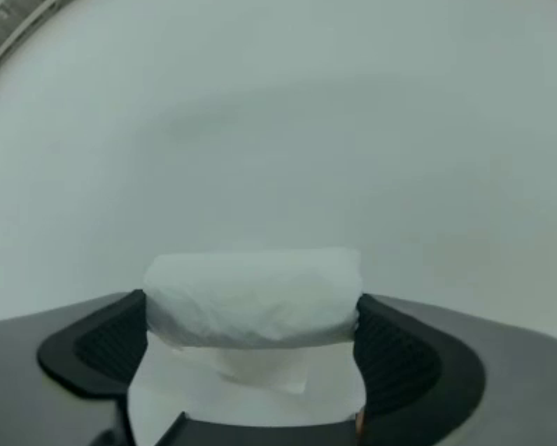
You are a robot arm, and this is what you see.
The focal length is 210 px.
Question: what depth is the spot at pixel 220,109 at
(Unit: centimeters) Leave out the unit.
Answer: 21.9

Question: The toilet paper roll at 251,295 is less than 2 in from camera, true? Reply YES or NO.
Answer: NO

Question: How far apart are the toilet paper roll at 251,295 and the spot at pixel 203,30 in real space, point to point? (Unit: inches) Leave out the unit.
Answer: 14.3

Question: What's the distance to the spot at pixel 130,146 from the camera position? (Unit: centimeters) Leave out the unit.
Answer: 22.1

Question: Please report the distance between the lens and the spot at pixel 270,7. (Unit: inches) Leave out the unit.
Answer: 8.9

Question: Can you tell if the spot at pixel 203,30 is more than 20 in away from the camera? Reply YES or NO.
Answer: NO

